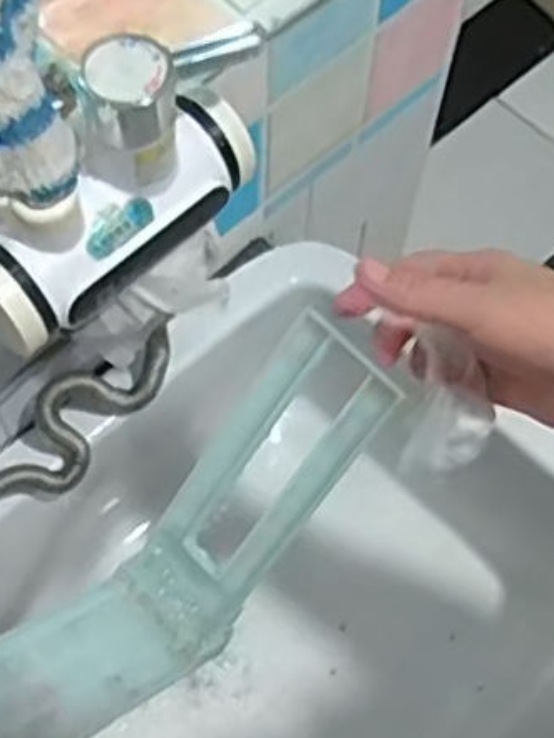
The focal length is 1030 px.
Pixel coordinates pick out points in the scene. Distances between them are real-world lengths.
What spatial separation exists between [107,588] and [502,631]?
17.38 inches

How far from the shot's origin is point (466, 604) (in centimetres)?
85.8

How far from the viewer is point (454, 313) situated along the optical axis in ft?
1.44

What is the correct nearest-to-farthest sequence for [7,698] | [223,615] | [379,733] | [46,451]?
1. [7,698]
2. [223,615]
3. [46,451]
4. [379,733]

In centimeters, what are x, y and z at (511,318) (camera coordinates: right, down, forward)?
(9.5, -2.0, 43.5)

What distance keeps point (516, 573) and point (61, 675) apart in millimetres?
490

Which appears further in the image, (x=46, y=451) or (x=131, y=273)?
(x=46, y=451)

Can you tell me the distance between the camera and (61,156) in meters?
0.37

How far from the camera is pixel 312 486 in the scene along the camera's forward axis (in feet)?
1.56

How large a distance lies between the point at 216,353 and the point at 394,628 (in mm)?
274

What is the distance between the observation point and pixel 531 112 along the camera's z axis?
1.76 m

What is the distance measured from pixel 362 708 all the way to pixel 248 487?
0.23 m

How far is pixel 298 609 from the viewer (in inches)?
33.20

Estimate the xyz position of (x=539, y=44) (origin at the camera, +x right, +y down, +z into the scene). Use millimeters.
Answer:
(452, -559, 1883)

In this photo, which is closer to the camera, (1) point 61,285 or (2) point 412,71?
(1) point 61,285

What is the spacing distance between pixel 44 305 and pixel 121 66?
0.12m

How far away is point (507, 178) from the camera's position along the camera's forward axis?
1702 millimetres

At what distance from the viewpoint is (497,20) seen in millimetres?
1878

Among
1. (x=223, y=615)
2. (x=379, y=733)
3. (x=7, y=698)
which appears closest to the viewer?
(x=7, y=698)

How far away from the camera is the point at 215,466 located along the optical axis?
0.51 meters

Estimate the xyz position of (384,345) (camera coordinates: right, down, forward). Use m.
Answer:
(0.050, -0.010, 0.493)

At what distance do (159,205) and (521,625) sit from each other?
50.2 centimetres

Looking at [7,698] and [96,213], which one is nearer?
[7,698]
